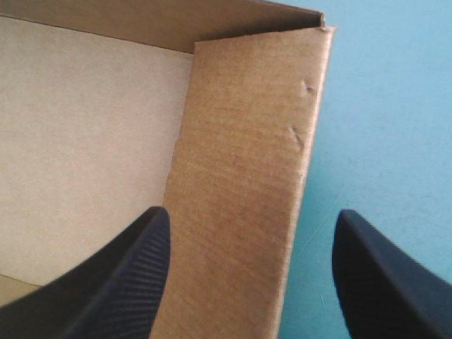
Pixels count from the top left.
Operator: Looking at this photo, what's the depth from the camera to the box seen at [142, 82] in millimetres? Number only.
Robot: 265
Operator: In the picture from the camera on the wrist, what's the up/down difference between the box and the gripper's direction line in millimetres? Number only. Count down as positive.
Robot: -13
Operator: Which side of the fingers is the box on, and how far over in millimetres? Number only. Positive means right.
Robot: -74
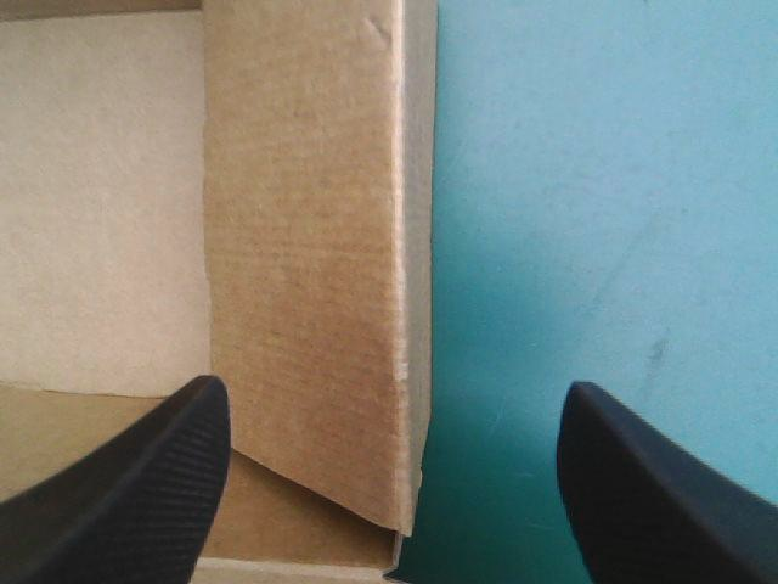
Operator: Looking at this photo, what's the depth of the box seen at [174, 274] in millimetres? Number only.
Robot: 277
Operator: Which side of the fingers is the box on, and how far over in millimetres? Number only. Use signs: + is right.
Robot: -100
